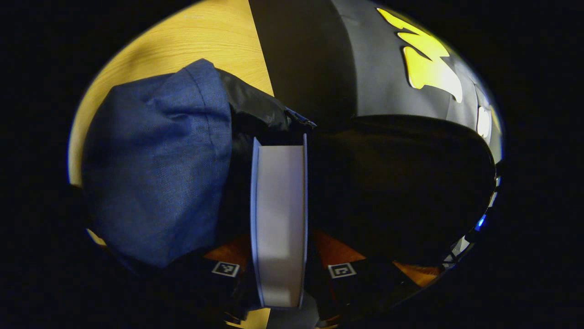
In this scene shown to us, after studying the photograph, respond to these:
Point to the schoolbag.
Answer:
(159, 173)

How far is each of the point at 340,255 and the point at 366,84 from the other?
30.9cm

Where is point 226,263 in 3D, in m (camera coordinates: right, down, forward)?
(-0.037, 0.063, 0.057)

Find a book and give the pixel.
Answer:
[279,219]

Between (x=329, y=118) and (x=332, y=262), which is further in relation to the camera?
(x=329, y=118)

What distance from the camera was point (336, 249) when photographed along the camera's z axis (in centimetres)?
8.4

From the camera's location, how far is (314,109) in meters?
0.275

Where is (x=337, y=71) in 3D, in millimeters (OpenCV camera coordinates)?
(84, -198, 200)

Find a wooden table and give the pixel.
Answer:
(205, 41)

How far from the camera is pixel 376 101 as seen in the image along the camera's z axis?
0.774 ft

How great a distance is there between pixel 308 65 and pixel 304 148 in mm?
221

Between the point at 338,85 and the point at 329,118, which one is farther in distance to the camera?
the point at 329,118

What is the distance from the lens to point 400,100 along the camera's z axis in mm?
225

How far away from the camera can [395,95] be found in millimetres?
220

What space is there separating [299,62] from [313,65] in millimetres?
26

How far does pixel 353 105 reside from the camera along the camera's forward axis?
24.8 centimetres

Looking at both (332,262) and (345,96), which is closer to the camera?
(332,262)

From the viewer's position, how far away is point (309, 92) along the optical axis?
24.7cm

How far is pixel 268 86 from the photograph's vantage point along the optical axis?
0.236m

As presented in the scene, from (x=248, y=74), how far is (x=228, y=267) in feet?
0.778
